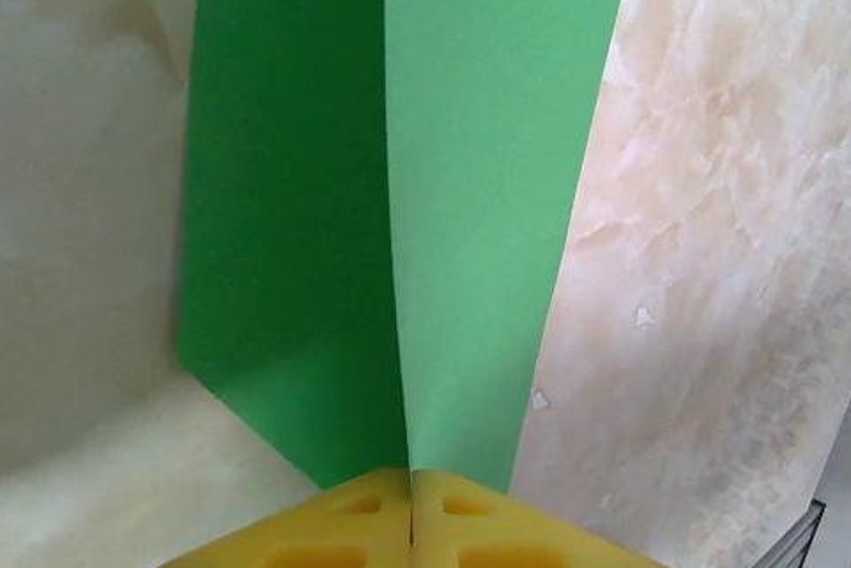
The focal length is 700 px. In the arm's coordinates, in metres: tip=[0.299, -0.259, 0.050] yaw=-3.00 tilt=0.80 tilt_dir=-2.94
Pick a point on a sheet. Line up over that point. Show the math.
Sheet: pixel (294, 176)
Spot straight below the gripper: (257, 395)
Error right in the picture ≈ -0.007 m (measured in the arm's xy plane; from this camera angle, the point appears right of the landing spot)
Error up in the picture ≈ 0.044 m
Picture right, in the arm's axes = (cos(yaw), sin(yaw)) = (cos(-3.00), sin(-3.00)) = (-0.990, -0.141)
Picture up, in the arm's axes = (-sin(yaw), cos(yaw)) = (0.141, -0.990)
Move = error right · picture right + error up · picture up = -0.007 · (-0.990, -0.141) + 0.044 · (0.141, -0.990) = (0.013, -0.043) m
New position = tip + move = (0.299, -0.259) + (0.013, -0.043) = (0.312, -0.302) m
Distance to move = √(0.013² + (-0.043)²) = 0.045 m
Lined up before the move (within 0.02 m)? 0.045 ≥ 0.02, so no
